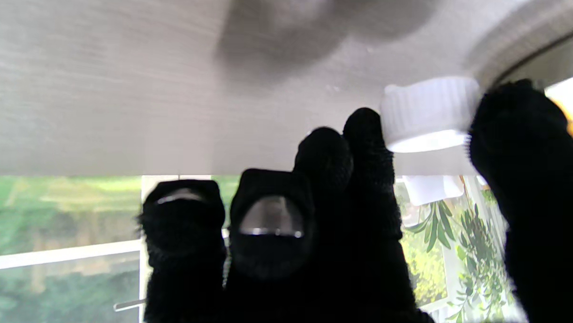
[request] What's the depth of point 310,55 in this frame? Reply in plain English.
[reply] The z-distance from the camera to point 310,55 is 97 mm.
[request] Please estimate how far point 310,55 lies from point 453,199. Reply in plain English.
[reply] distance from point 310,55 to point 453,199 is roughly 756 mm
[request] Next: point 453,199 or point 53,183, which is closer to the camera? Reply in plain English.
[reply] Of point 453,199 and point 53,183, nearest the camera position is point 53,183.
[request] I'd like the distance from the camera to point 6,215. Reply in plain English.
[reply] The distance from the camera to point 6,215 is 281 mm.
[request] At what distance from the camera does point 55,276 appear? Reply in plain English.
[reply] The scene depth at point 55,276 is 289 mm.
